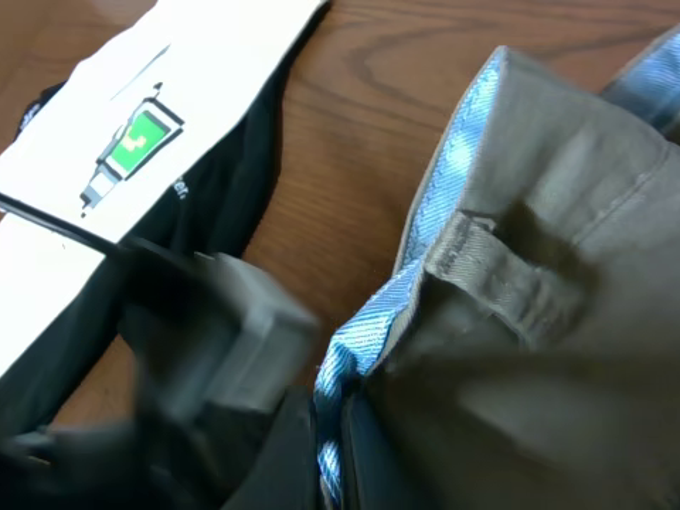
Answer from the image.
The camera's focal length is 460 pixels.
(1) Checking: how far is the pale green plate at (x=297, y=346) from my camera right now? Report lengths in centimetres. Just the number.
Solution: Not in view
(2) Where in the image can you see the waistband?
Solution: (x=516, y=213)
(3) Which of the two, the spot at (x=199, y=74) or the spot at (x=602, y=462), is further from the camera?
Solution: spot at (x=199, y=74)
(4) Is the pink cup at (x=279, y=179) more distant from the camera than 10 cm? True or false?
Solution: Pink cup not found
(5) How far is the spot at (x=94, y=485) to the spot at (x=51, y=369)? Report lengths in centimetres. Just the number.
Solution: 26.3
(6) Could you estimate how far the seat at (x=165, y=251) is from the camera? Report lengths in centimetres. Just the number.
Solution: Not in frame
